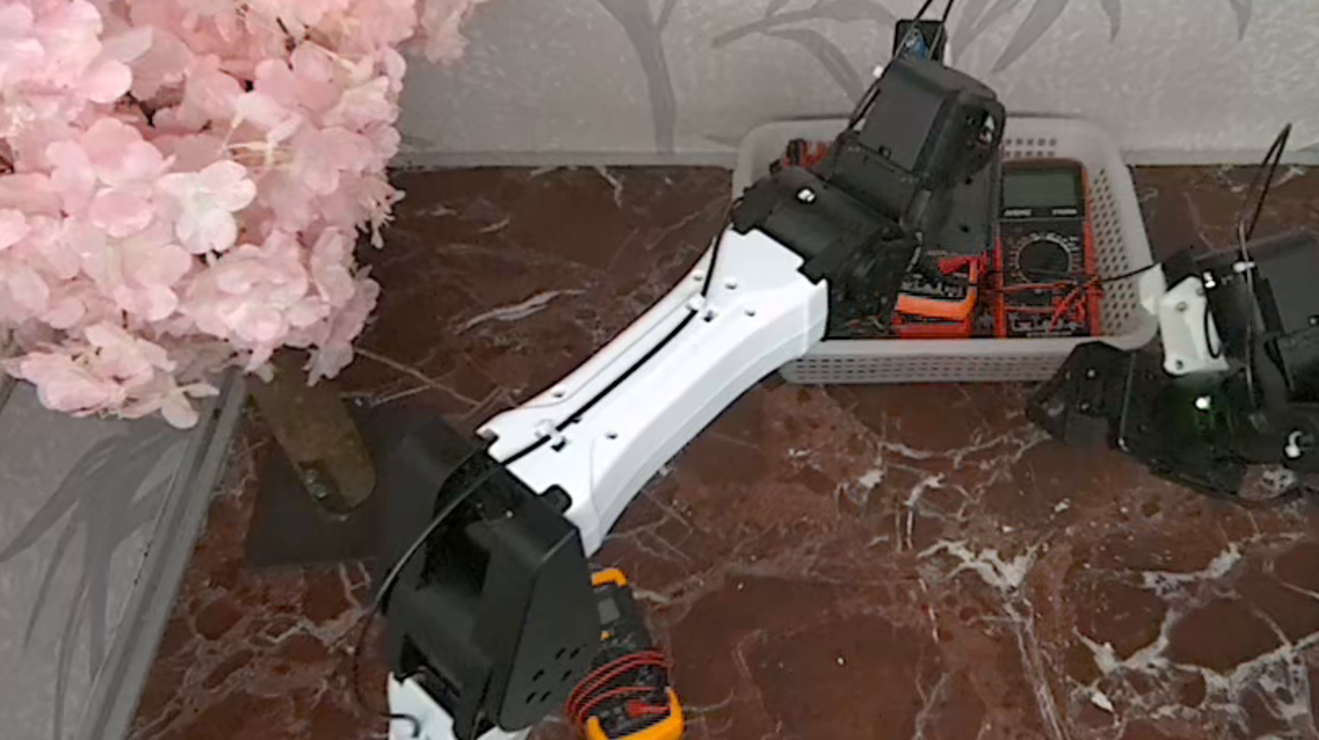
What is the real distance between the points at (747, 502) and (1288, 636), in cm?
43.2
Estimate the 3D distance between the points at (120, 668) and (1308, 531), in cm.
95.3
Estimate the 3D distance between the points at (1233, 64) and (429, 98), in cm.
80.5
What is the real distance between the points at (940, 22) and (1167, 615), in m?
0.50
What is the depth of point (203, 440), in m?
1.08
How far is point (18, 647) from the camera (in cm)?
86.4
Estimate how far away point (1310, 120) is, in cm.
124.9
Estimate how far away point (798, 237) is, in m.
0.61
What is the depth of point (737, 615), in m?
0.93
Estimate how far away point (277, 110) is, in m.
0.54
